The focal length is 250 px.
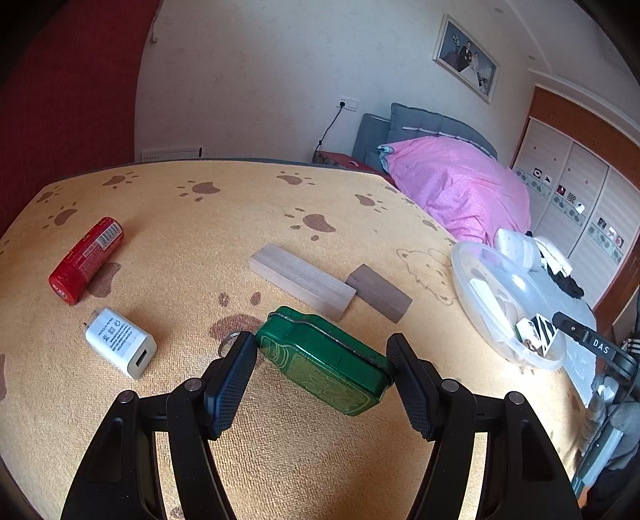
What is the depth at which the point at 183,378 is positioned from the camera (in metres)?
0.125

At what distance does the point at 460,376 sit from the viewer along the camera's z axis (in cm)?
17.6

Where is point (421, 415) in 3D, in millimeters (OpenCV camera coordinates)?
(35, 49, 69)

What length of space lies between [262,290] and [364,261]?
0.396 ft

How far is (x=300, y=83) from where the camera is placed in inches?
49.28

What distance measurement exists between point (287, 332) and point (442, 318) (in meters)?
0.187

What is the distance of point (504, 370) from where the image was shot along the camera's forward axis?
0.190 meters

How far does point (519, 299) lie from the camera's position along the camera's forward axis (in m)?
0.310

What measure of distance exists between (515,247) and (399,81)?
1.486 metres

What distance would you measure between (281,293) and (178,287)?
86 millimetres

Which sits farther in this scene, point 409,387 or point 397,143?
point 397,143

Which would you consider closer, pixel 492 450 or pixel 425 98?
pixel 492 450

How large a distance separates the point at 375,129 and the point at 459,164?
69.7 centimetres

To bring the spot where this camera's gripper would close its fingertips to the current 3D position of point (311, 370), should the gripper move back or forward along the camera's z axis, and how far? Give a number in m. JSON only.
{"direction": "back", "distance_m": 0.025}

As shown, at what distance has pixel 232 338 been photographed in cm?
15.8

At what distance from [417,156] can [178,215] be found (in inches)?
61.21

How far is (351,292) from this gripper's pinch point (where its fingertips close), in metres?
0.078

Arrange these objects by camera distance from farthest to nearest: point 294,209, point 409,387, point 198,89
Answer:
point 198,89 → point 294,209 → point 409,387

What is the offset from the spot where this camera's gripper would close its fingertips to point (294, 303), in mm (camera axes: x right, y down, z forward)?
(-20, -9, 65)

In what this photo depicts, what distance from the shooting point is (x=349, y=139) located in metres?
1.665

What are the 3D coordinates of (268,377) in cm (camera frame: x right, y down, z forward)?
(-3.3, 6.7, 14.3)

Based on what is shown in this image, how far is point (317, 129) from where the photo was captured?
1520 mm

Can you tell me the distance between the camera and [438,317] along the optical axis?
0.229m

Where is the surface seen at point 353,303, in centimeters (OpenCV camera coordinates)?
(2.9, 2.8, 21.4)

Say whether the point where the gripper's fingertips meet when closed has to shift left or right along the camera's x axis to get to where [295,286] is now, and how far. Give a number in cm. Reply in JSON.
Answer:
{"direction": "left", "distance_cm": 2.0}

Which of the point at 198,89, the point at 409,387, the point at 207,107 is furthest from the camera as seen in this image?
the point at 207,107
